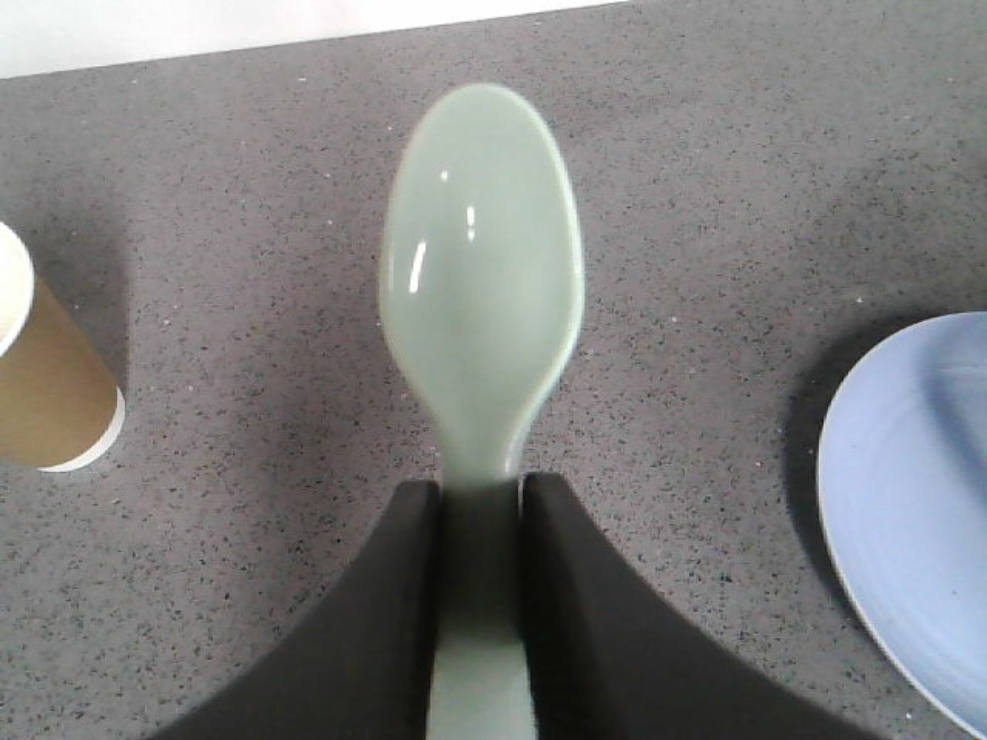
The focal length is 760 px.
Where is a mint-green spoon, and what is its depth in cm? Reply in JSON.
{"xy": [481, 265], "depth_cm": 12.9}
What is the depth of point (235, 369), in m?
0.43
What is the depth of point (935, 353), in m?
0.41
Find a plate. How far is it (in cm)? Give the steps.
Position in the image: (902, 446)
Endpoints: (902, 332), (902, 671)
Size in the image = 671 - 332 = 339 px
Physical size ≈ 16.9 cm
Distance = focal length × physical size / size in the image = 760 × 16.9 / 339 = 37.9 cm
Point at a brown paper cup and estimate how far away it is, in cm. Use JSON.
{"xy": [59, 393], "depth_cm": 34.6}
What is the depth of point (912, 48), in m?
0.55
